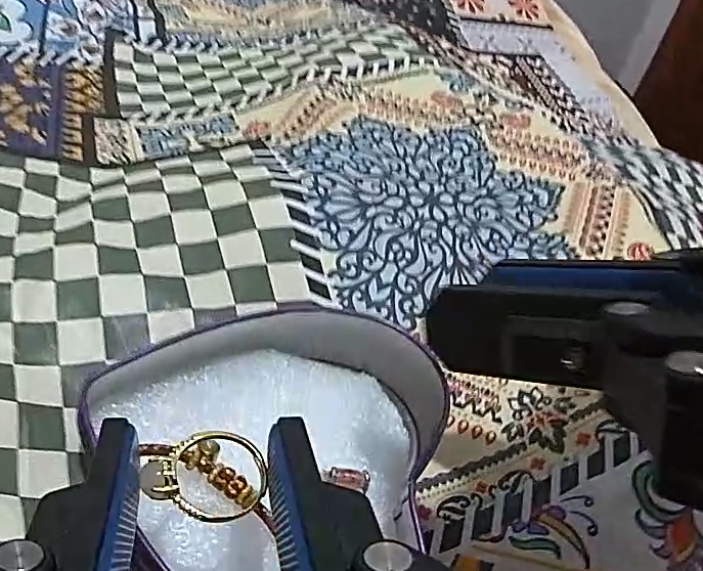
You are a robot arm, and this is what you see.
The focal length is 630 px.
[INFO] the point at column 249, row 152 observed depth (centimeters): 28
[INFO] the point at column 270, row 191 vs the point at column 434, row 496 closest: point at column 434, row 496
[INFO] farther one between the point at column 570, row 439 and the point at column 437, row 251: point at column 437, row 251
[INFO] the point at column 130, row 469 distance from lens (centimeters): 10
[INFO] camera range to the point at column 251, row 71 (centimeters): 37
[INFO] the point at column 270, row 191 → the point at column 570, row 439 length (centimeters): 14
